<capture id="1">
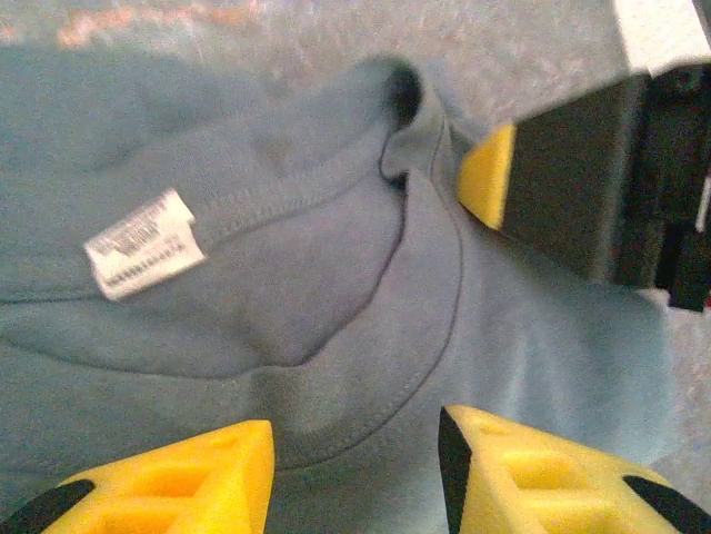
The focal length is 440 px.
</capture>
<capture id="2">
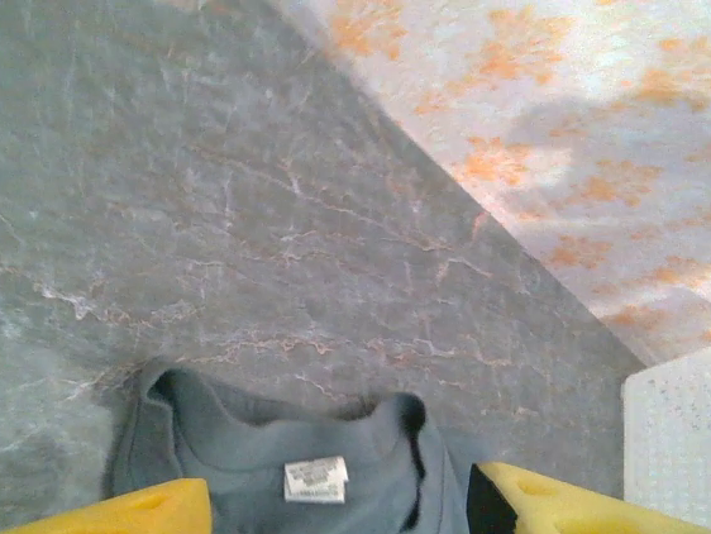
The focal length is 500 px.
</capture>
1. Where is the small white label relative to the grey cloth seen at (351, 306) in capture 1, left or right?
left
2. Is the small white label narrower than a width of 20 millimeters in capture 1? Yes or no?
no
